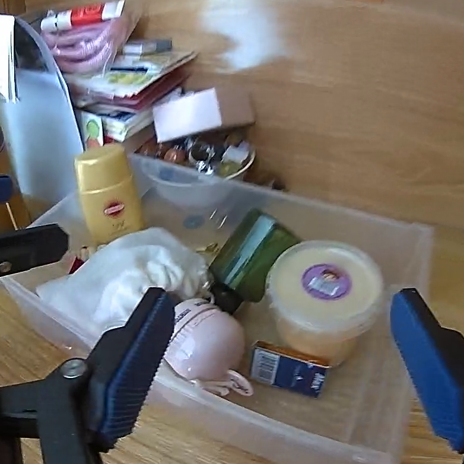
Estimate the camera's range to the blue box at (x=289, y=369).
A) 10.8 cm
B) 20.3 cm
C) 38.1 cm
B
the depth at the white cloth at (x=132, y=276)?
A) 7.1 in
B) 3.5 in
A
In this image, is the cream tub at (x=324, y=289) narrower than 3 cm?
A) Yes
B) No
B
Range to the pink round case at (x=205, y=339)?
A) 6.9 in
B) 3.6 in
A
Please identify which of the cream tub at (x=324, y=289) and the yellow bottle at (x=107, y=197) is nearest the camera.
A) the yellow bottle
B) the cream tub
B
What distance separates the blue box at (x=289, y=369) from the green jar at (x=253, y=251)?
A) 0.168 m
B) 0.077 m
B
